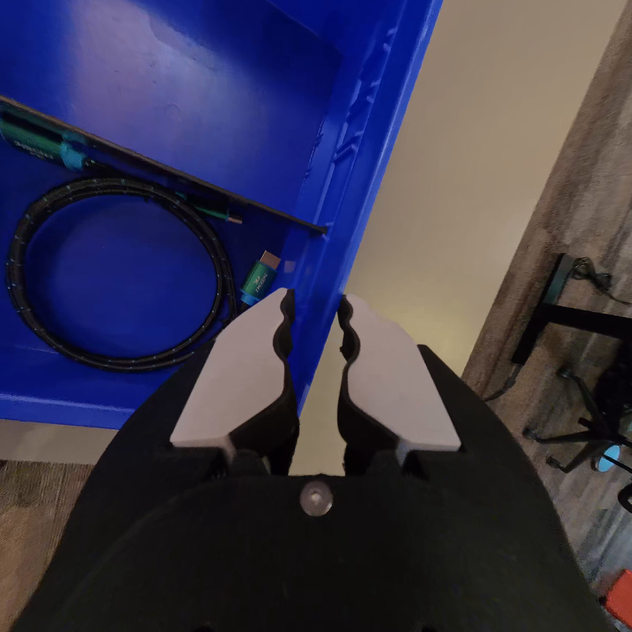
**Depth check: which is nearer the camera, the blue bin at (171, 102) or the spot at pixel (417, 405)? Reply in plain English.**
Closer: the spot at pixel (417, 405)

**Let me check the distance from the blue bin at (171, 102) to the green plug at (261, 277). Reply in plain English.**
12.2 cm or so.

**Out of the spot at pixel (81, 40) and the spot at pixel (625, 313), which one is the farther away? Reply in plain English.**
I think the spot at pixel (625, 313).

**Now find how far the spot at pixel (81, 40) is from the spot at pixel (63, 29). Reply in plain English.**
My estimate is 0.8 cm.

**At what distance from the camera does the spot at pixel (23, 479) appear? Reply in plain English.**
I'd say 83.5 cm.

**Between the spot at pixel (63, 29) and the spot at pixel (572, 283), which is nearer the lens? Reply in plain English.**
The spot at pixel (63, 29) is nearer.

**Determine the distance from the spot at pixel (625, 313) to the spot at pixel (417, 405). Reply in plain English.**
About 226.7 cm apart.

